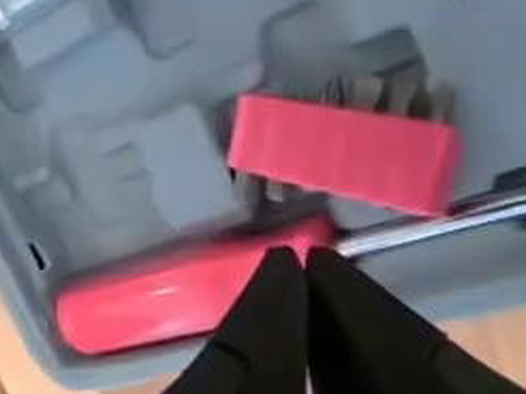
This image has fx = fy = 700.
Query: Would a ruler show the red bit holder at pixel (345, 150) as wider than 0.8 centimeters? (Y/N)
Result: Y
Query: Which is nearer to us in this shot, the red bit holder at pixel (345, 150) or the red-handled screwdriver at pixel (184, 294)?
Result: the red bit holder
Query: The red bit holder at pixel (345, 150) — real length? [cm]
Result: 5 centimeters
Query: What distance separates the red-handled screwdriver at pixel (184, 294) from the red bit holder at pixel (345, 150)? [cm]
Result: 7 centimeters
